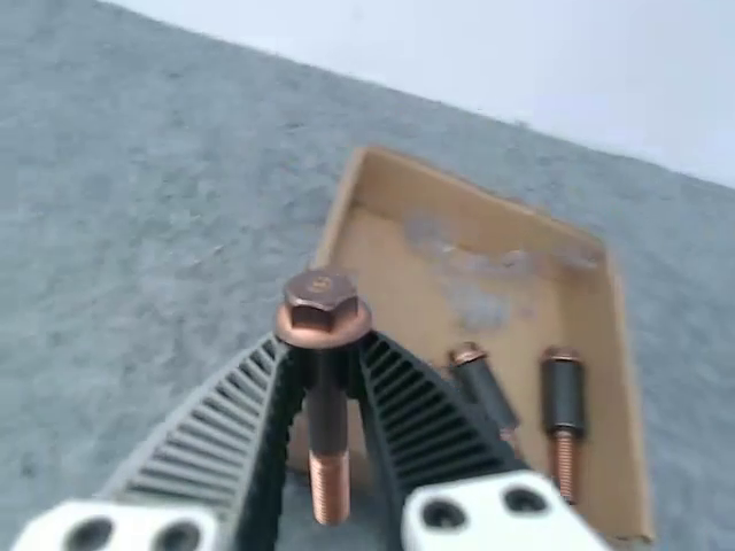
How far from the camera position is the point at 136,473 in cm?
8.2

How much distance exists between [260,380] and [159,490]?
0.03 metres

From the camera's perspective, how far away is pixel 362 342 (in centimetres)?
11.0

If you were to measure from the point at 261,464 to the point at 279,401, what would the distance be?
0.63 inches

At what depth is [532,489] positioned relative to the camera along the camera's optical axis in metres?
0.07

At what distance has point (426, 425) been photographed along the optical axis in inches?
3.59

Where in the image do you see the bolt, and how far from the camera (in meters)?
(324, 392), 0.117 meters

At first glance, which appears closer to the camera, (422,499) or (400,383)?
(422,499)

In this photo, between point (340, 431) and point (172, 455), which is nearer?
point (172, 455)

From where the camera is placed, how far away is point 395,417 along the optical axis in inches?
3.68

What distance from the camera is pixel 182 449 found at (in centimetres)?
8.8

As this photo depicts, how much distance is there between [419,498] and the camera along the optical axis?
73 mm

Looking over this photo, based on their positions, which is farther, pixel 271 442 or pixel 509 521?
pixel 271 442

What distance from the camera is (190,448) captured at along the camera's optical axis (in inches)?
3.46

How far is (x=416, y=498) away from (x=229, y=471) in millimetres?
31

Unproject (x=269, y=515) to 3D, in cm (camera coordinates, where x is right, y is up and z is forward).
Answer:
(-1.6, -4.3, 9.3)

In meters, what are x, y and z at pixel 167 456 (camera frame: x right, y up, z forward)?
(-0.031, -0.030, 0.086)
